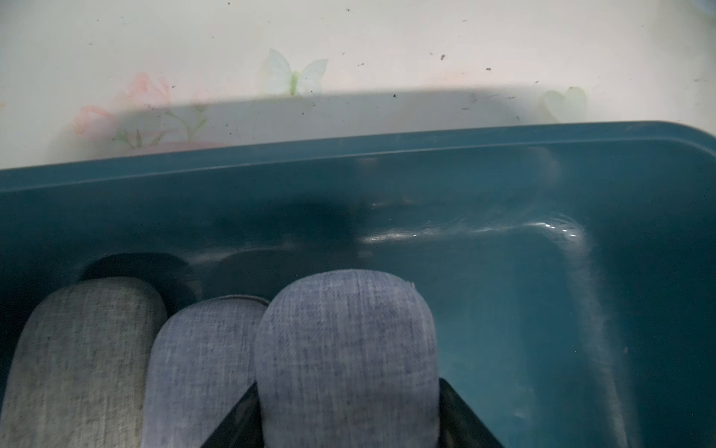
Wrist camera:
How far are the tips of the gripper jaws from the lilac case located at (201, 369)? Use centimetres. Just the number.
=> 6.2
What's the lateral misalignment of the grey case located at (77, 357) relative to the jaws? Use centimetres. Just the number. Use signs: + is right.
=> -12.0
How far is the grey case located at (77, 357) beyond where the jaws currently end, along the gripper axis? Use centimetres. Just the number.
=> 1.4
